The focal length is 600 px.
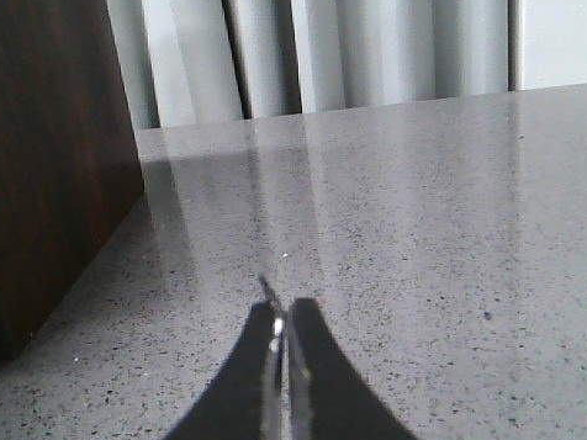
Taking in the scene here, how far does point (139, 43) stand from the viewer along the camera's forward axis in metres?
0.75

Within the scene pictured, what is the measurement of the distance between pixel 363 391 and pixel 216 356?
0.742 ft

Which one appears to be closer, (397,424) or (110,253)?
(397,424)

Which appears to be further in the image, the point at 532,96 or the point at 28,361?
the point at 532,96

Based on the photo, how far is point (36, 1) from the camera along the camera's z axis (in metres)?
0.36

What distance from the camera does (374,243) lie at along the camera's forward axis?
0.39m

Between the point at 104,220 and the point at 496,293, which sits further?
the point at 104,220

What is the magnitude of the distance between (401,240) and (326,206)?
8.6 cm

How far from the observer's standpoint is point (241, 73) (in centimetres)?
75.4

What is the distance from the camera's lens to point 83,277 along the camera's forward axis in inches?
15.53

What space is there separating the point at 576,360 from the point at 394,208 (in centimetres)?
19.4

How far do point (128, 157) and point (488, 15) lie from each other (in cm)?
46.2

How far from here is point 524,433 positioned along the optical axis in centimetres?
23.4

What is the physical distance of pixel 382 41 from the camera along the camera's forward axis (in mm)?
731

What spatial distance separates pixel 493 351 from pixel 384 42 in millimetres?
530

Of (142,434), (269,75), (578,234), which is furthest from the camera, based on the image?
(269,75)

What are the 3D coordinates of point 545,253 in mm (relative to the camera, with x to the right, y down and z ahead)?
(145, 19, 355)

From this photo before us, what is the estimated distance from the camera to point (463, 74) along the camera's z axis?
0.75 metres

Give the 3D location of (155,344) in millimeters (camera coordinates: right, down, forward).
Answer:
(-71, 64, 316)

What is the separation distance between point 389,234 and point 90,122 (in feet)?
0.73

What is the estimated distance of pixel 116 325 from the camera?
0.34 m

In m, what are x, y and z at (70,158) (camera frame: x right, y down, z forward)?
(-0.144, -0.040, 0.389)

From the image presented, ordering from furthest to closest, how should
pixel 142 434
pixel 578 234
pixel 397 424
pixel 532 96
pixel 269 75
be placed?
pixel 269 75, pixel 532 96, pixel 578 234, pixel 142 434, pixel 397 424
